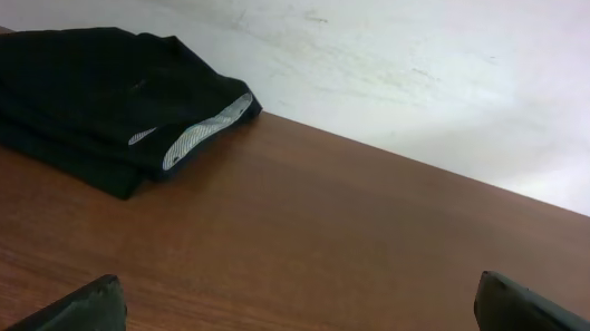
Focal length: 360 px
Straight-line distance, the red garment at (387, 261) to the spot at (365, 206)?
not visible

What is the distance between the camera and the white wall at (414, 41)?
approx. 0.562m

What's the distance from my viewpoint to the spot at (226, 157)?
approx. 0.485m

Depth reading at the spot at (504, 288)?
approx. 0.082m

